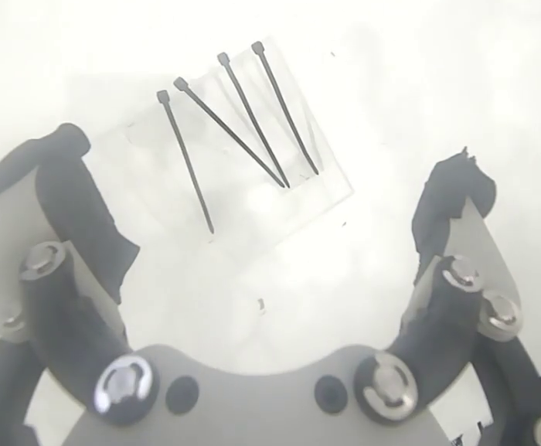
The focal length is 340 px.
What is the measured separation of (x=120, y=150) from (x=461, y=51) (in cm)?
22.8

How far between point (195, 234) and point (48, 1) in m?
0.149

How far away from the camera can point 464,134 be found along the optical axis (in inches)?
9.37

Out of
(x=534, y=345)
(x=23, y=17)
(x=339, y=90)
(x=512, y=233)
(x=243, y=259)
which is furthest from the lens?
(x=534, y=345)

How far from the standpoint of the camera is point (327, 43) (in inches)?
7.57

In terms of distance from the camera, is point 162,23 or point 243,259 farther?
point 243,259

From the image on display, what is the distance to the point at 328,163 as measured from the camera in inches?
8.71

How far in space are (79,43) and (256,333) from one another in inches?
8.19

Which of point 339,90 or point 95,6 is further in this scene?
point 339,90

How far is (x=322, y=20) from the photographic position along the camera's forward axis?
0.186 meters

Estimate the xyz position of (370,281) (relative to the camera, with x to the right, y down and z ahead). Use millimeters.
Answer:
(71, 38, 262)

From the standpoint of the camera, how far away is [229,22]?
176mm

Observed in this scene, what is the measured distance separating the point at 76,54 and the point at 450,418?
38.5 cm

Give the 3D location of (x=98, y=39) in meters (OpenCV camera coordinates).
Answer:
(-0.092, -0.098, 0.165)

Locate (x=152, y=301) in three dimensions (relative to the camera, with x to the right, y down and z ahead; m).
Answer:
(-0.073, 0.044, 0.227)

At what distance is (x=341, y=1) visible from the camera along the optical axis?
185 millimetres

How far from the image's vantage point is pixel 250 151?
206mm

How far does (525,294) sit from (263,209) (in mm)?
237

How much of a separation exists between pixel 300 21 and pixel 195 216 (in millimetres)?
133

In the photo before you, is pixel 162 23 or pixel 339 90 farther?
pixel 339 90

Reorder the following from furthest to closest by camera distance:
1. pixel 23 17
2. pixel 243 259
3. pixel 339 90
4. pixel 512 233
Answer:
1. pixel 512 233
2. pixel 243 259
3. pixel 339 90
4. pixel 23 17

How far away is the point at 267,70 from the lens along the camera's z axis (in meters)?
0.190

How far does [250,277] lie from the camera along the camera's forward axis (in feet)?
0.778
